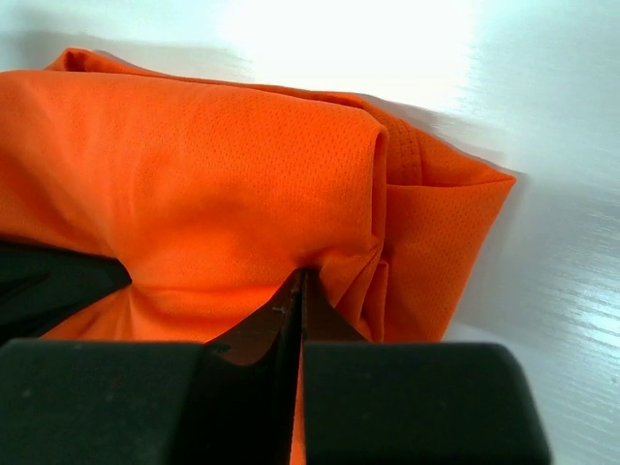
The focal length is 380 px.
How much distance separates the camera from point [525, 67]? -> Its depth is about 10.6 cm.
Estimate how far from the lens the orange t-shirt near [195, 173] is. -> 12.7 cm or so.
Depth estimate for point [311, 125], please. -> I'd say 11.2 cm.
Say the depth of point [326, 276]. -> 13.1 cm from the camera.
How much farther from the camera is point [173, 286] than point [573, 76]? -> Point [173, 286] is farther by 6.6 cm.
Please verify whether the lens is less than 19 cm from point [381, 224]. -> yes
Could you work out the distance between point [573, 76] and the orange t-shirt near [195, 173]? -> Roughly 11.6 cm.
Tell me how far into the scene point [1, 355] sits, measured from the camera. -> 3.3 cm or so.
